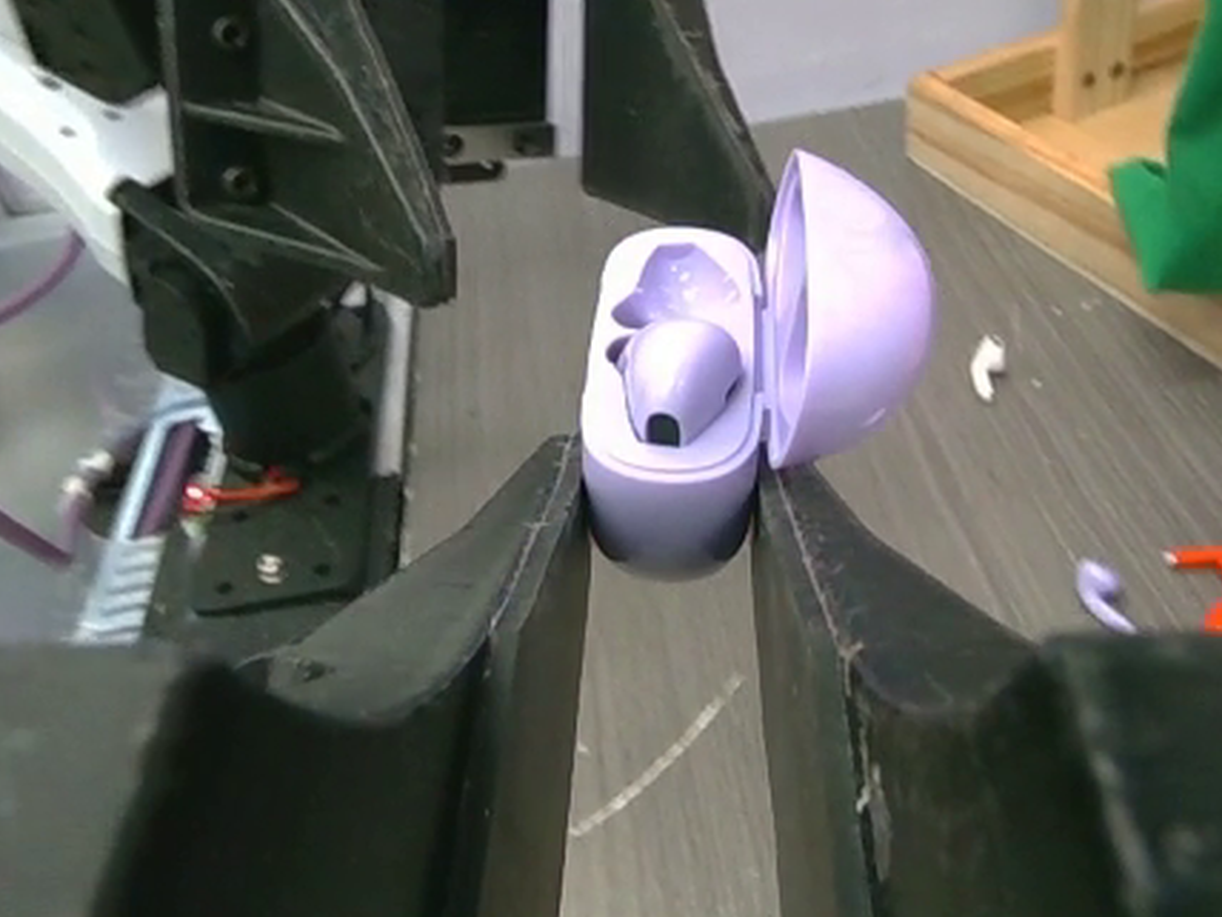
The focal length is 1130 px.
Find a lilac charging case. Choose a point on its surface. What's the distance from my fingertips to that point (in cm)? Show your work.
Where the fingertips would meet: at (670, 464), depth ≈ 14.9 cm
Lilac charging case: at (832, 318), depth ≈ 11.7 cm
Ahead = object depth − fingertip depth = 11.7 − 14.9 = -3.2 cm
Right of the fingertips ≈ 1.7 cm
Down from the fingertips ≈ -1.9 cm
Total distance = √(ahead² + right² + down²) = √((-3.2)² + 1.7² + (-1.9)²) = 4.1 cm
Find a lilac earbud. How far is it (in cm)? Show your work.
Location: (680, 361)
Edges: (626, 392), (744, 368)
Span in pixels = √((744 − 626)² + (392 − 368)²) = 120 px
True span ≈ 1.4 cm
Depth = focal length × true span / span in pixels = 1130 × 1.4 / 120 = 13.2 cm
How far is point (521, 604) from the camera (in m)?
0.09
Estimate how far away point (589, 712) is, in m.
0.40
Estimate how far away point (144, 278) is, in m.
0.42
